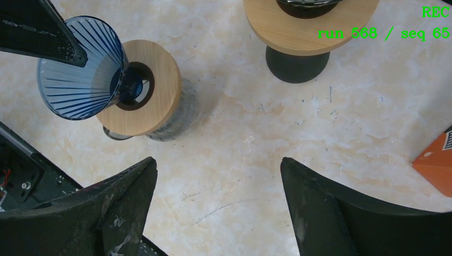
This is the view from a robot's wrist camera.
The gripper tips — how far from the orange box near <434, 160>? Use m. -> 0.266
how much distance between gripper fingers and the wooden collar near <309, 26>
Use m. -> 0.146
